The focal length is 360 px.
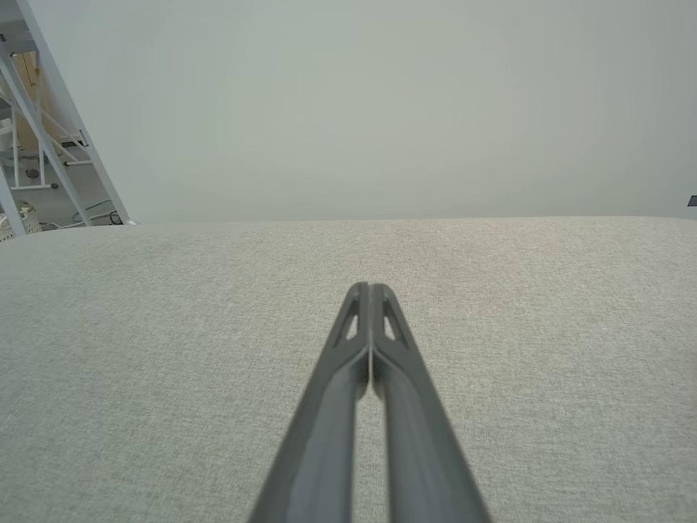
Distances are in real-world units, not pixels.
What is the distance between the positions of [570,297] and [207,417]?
0.29m

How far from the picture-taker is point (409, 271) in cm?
34.2

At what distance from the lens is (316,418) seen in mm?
64

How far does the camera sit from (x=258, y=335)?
288mm

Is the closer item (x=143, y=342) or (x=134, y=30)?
(x=143, y=342)

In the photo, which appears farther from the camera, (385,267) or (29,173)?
(29,173)

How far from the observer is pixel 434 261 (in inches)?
13.89

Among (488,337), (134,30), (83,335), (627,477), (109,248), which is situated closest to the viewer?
(627,477)

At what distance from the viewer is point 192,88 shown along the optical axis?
2.118 ft

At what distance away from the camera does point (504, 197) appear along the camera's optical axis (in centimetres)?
64.1

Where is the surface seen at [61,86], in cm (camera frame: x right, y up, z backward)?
(-56.8, 34.7, -69.2)

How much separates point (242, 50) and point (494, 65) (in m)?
0.41

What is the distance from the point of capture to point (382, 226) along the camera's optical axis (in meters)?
0.44

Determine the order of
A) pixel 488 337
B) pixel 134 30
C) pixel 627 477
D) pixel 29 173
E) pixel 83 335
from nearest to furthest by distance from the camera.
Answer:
pixel 627 477
pixel 488 337
pixel 83 335
pixel 134 30
pixel 29 173

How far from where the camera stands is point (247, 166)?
71.4cm

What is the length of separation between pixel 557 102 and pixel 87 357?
0.68 metres

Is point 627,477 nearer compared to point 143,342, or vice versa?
point 627,477

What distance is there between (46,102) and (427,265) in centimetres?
298.4

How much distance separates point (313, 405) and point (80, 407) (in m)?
0.27

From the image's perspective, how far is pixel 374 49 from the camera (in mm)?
548

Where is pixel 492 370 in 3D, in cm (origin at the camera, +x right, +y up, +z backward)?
(9.7, -7.3, -23.7)

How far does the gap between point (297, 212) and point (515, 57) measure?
47.2 centimetres

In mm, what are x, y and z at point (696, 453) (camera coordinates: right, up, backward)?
(188, -104, -180)
